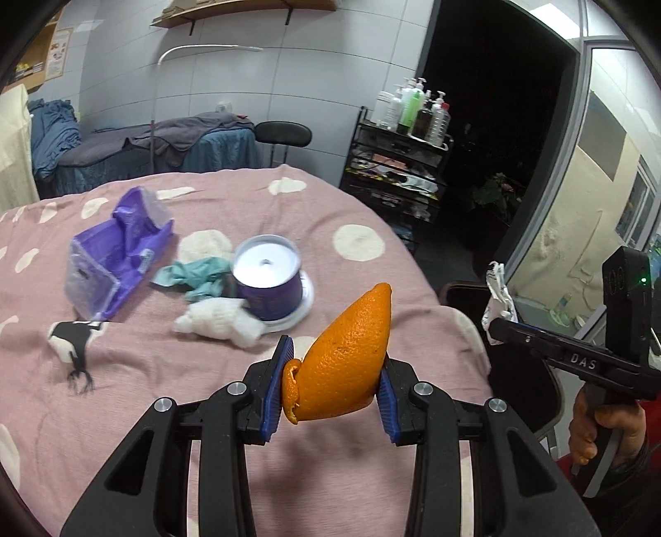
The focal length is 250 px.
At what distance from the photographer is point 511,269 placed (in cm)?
145.6

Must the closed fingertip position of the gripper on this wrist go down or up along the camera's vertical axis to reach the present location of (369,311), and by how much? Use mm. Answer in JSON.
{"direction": "up", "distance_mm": 20}

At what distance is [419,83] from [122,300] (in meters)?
1.232

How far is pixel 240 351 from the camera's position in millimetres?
202

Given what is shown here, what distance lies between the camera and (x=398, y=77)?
0.976 metres

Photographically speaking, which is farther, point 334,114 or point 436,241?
point 436,241

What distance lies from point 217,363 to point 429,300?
209 mm

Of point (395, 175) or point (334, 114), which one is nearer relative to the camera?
point (395, 175)

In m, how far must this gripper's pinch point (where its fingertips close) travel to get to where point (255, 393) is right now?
0.059

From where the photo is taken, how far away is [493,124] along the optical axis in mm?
2012

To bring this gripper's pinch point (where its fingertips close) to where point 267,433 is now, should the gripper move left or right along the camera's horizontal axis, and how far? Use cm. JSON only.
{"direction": "left", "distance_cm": 1.9}

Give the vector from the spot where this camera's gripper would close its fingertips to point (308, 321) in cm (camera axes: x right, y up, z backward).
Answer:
(-2.3, -0.8, -11.2)

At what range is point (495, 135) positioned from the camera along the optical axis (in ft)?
6.826

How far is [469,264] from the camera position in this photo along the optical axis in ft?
6.411

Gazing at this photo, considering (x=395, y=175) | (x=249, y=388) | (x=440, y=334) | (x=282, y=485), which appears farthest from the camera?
(x=395, y=175)

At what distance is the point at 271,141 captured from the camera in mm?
1185

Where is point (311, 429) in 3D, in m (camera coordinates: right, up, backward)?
(-0.012, -0.091, -0.131)

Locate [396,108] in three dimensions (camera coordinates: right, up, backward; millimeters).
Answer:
(256, 668, -820)

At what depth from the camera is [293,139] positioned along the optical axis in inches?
45.96

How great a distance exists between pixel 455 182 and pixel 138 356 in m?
2.983

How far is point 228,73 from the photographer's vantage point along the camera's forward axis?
41.27 inches

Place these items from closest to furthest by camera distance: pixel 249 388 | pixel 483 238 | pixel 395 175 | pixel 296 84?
1. pixel 249 388
2. pixel 395 175
3. pixel 296 84
4. pixel 483 238

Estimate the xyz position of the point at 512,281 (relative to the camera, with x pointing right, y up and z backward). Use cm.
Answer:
(128.3, -2.9, -148.3)

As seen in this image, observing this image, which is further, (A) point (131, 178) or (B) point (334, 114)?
(B) point (334, 114)

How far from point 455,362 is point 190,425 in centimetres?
19.9

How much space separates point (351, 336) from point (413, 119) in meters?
1.007

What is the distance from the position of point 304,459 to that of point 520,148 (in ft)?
10.684
